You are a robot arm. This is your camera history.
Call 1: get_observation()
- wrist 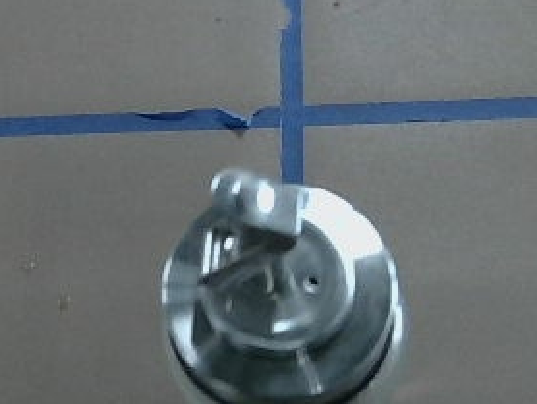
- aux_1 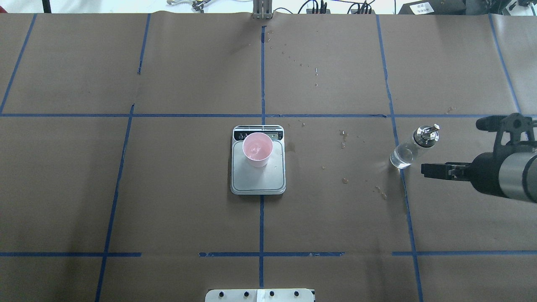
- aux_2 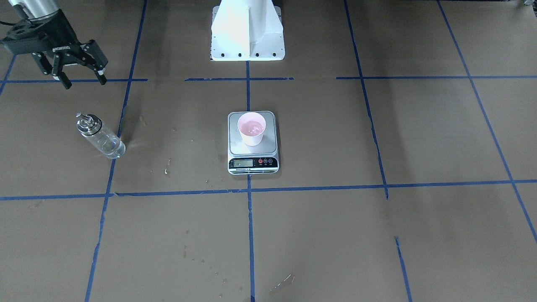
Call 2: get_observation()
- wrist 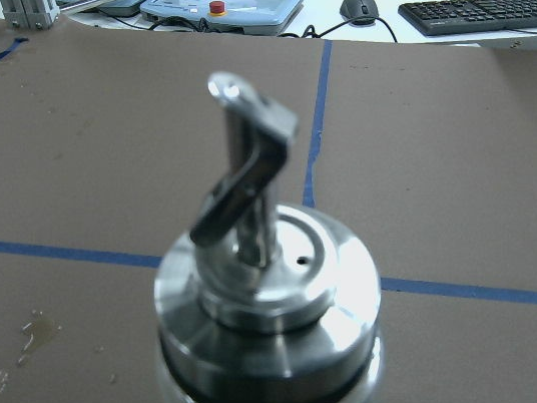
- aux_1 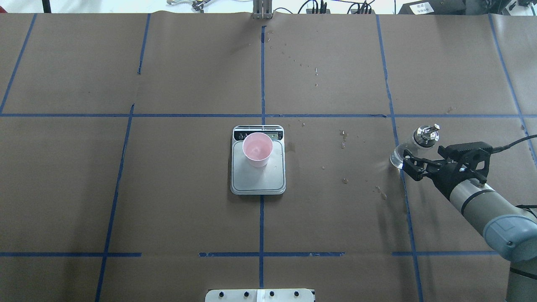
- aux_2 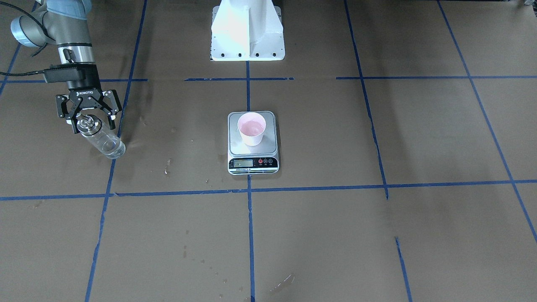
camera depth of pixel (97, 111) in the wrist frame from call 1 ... 0.406 m
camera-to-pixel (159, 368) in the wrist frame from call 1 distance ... 0.356 m
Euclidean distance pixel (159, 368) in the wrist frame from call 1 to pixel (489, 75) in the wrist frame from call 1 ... 0.191 m
